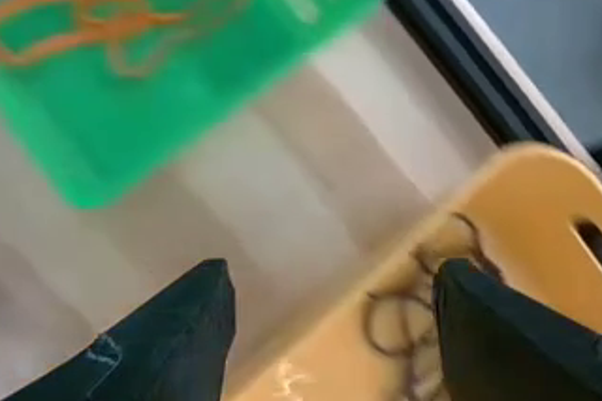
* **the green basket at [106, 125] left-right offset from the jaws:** left 9 cm
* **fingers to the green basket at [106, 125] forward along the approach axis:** 17 cm
